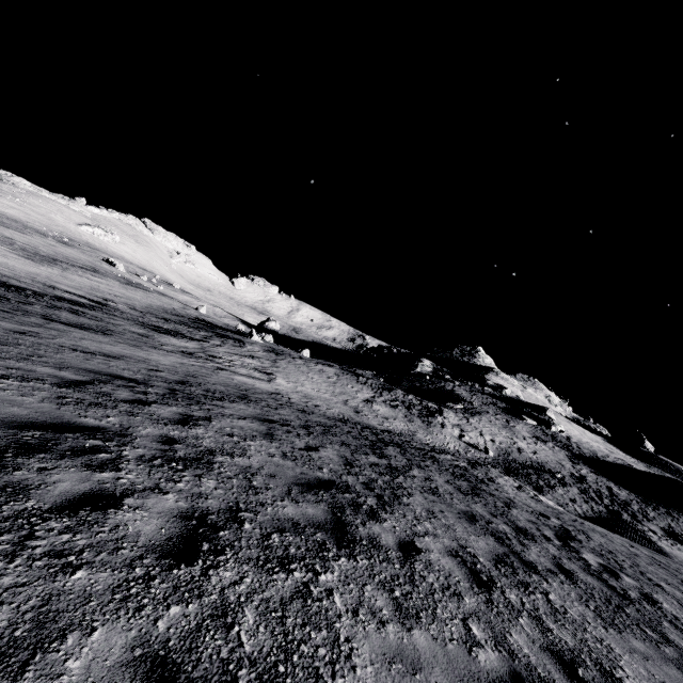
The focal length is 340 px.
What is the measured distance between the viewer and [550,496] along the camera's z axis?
65.0 feet

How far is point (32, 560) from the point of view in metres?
2.41

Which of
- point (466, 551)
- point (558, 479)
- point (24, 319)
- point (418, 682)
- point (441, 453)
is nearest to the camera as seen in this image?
point (418, 682)

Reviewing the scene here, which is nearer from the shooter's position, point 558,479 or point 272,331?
point 558,479

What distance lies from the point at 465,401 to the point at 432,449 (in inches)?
1117

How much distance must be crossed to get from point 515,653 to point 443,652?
103 centimetres

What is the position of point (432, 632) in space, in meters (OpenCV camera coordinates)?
(0.89, 2.83, 3.33)

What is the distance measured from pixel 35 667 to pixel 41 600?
477mm

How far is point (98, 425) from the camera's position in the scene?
5176mm

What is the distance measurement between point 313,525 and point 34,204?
347ft

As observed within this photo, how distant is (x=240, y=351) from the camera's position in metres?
25.8

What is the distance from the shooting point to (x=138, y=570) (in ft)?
8.84

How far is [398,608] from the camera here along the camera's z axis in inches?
137

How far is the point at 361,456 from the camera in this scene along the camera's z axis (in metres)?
10.1

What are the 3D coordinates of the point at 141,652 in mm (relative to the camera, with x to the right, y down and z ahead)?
(-1214, 1888, 2072)

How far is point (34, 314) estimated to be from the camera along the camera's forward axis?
39.3 ft

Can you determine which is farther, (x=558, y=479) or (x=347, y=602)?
(x=558, y=479)

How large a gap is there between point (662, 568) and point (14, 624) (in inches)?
638

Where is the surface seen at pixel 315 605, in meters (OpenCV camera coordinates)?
(-0.23, 2.37, 3.07)

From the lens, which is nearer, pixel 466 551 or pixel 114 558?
pixel 114 558

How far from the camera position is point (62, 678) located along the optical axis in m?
1.79

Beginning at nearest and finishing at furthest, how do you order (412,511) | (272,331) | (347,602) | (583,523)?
(347,602)
(412,511)
(583,523)
(272,331)

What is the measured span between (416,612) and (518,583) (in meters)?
2.81
